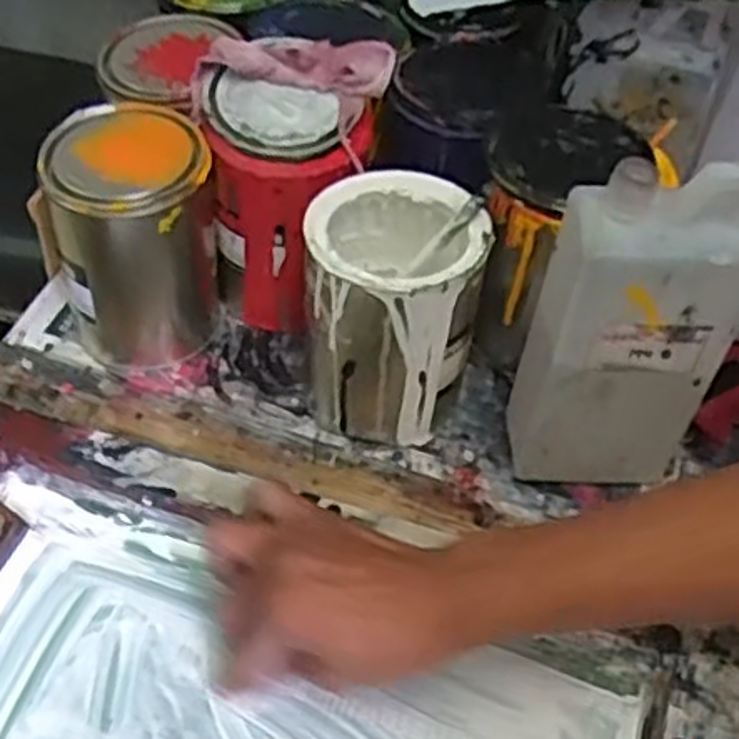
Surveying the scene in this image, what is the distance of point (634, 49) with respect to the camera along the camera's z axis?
2.044 ft

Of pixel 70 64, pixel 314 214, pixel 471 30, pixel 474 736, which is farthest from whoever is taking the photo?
pixel 70 64

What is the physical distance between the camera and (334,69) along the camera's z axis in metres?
0.631

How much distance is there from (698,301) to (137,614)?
1.143ft

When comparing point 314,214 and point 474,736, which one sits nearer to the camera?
point 474,736

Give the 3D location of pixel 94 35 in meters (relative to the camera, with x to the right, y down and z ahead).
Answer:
(-0.310, -0.374, 1.085)

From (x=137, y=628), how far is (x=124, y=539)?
0.200ft

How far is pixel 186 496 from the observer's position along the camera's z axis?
545mm

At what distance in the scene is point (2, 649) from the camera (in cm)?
52.2

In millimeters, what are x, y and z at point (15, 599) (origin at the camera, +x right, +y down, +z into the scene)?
(-207, 135, 541)

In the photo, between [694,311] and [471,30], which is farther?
[471,30]

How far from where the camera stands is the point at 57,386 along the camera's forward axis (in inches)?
26.12

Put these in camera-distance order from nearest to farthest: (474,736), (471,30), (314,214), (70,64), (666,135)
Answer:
(474,736)
(314,214)
(666,135)
(471,30)
(70,64)

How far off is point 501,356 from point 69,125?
0.331 metres

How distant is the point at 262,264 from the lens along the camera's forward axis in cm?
66.9

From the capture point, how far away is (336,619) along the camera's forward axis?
441 millimetres

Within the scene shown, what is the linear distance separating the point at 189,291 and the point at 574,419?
0.270 meters

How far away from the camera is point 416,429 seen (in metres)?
0.637

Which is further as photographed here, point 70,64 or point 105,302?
point 70,64

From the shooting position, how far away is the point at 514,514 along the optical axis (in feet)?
2.025

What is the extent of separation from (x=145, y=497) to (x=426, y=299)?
0.198 metres

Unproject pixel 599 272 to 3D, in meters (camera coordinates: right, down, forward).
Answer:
(0.116, -0.048, 0.508)

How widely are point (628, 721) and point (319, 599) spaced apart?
6.70 inches
